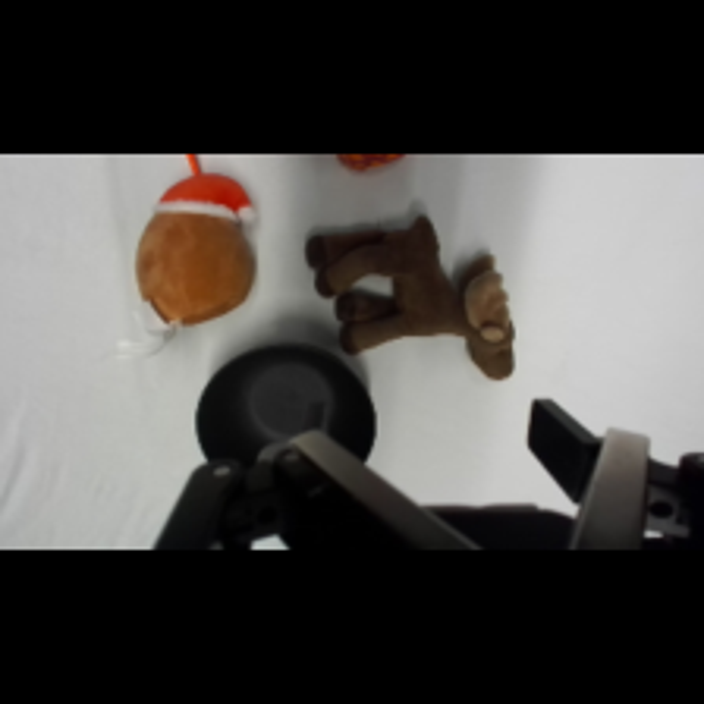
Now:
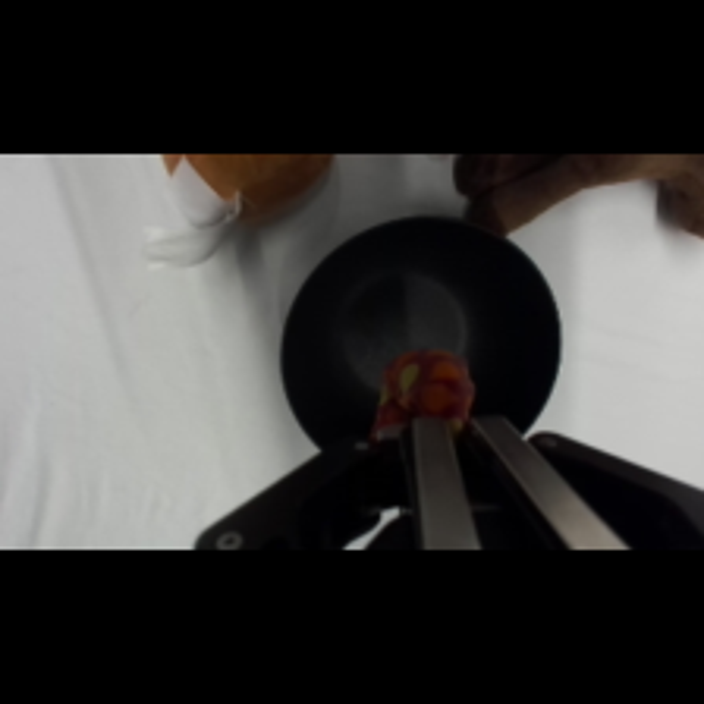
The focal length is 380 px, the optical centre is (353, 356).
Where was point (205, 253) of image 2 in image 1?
[155, 350]
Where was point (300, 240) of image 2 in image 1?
[227, 330]
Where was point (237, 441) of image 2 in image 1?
[166, 453]
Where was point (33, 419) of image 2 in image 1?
[18, 418]
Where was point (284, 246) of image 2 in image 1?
[216, 332]
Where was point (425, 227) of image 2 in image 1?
[299, 347]
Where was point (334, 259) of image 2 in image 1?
[237, 360]
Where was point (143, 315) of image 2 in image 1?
[111, 361]
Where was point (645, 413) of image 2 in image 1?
[453, 472]
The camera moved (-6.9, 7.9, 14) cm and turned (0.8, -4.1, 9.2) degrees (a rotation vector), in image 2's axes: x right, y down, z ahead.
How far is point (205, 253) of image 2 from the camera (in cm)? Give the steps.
Match in image 1: (155, 350)
Lens distortion: small
With the camera's turn undone = (155, 350) rotated by (-0.8, 4.1, -9.2) degrees = (190, 384)
Parallax in y = 384 - 253 = 131 px
Pixels from centre = 384 - 356 = 28 px
Depth = (focal length * move down - pixels from centre * move ahead) / parallax = (380 * 7.9 - 28 * 14) / 131 = (3002 - 392) / 131 = 2610 / 131 = 19.9 cm
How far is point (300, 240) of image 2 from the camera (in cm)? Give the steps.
Match in image 1: (227, 330)
Lens distortion: small
With the camera's turn undone = (227, 330) rotated by (-0.8, 4.1, -9.2) degrees = (254, 354)
Parallax in y = 354 - 240 = 114 px
Pixels from centre = 354 - 356 = -2 px
Depth = (focal length * move down - pixels from centre * move ahead) / parallax = (380 * 7.9 - (-2) * 14) / 114 = (3002 - (-28)) / 114 = 3030 / 114 = 26.6 cm
